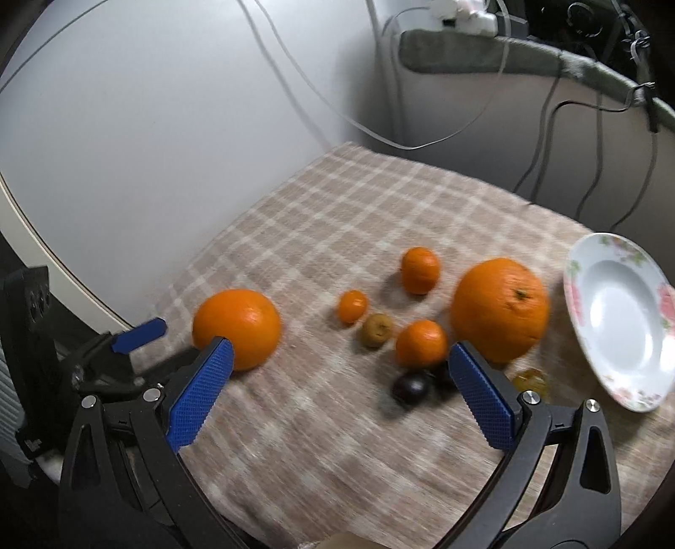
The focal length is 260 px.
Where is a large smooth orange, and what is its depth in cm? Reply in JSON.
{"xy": [244, 317], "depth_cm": 17.3}
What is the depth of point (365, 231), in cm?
27.6
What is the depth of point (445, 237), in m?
0.25
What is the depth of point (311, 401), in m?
0.17
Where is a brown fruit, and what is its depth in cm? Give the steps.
Position in the image: (378, 327)
Edge pixels: (374, 348), (379, 313)
Size in pixels = sqrt((379 - 374)**2 + (348 - 313)**2) = 35 px
Real size ~ 2.7 cm
Depth = focal length * real size / size in pixels = 260 * 2.7 / 35 = 20.1 cm
